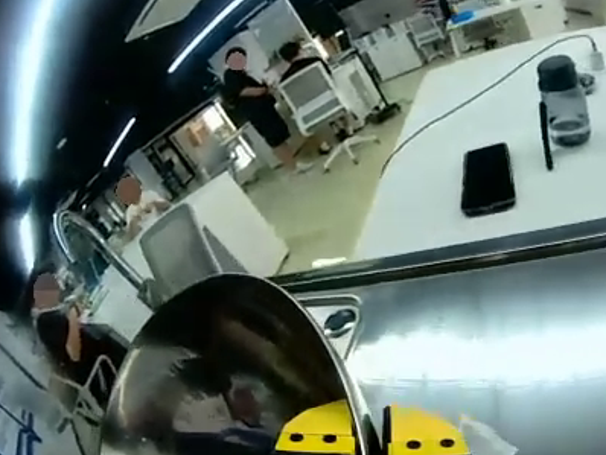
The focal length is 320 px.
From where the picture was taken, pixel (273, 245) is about 219.7 cm away.
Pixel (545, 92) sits 31.9 cm from the camera.
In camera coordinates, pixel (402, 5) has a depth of 376.8 cm.
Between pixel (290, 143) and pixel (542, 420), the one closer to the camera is pixel (542, 420).
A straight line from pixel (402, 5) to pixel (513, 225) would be 489.9 cm long.
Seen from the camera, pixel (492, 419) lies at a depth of 15.2 cm.
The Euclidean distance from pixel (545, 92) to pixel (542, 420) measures 41.1 cm.
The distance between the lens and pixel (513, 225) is 31.0 cm.
